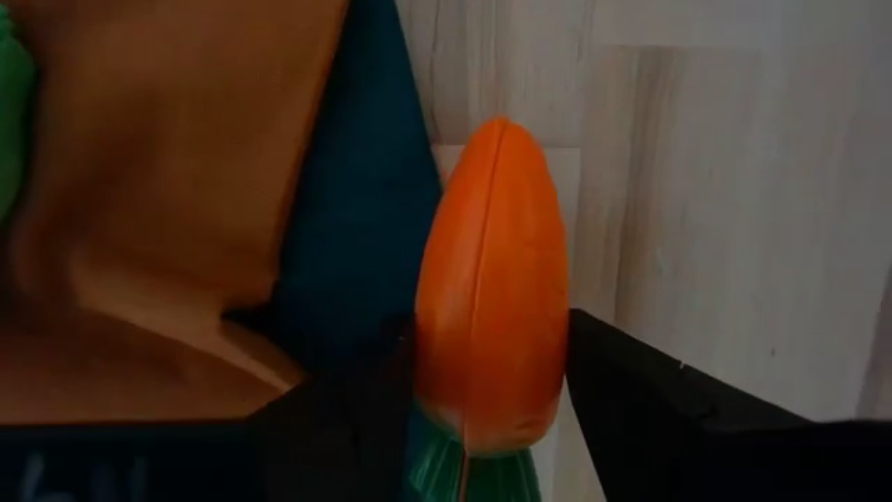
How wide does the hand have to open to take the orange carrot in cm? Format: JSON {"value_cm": 3.1}
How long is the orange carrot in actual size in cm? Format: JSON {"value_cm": 7.1}
